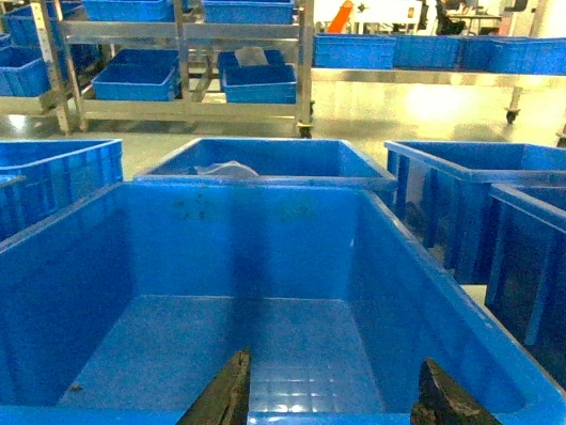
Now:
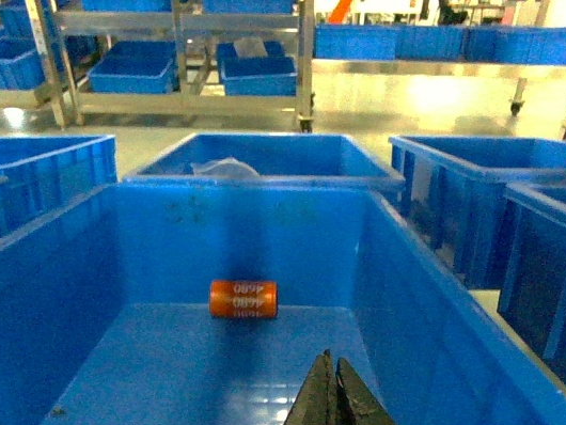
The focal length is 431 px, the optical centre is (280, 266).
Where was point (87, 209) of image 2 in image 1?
[102, 205]
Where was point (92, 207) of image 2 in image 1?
[106, 203]
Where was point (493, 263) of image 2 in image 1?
[481, 259]
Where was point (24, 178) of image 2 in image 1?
[38, 178]
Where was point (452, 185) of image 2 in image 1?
[442, 186]
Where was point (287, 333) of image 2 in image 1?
[287, 322]
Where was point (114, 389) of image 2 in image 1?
[127, 370]
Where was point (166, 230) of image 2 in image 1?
[173, 225]
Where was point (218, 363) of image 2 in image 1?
[222, 348]
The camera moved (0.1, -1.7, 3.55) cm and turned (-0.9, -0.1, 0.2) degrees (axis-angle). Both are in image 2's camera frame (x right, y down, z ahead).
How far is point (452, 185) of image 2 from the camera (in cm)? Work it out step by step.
Same point in image 1: (442, 186)
Lens distortion: small
With the camera's turn undone = (442, 186) rotated by (0.9, 0.1, -0.2) degrees = (443, 178)
Disparity in x = 443 − 452 = -9 px, too small to triangulate
Estimated depth ≈ 63.2 cm
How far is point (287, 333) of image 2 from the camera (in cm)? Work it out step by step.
Same point in image 1: (287, 322)
Lens distortion: small
With the camera's turn undone = (287, 322) rotated by (0.9, 0.1, -0.2) degrees = (288, 315)
Disparity in y = 315 − 333 = -18 px
Pixels from centre = 315 − 266 = 49 px
Depth = (focal length × move down − pixels from centre × move ahead) ÷ disparity = (431 × (-1.7) − 49 × 3.55) ÷ (-18) = (-732.7 − 173.95) ÷ (-18) = -906.65 ÷ (-18) = 50.4 cm
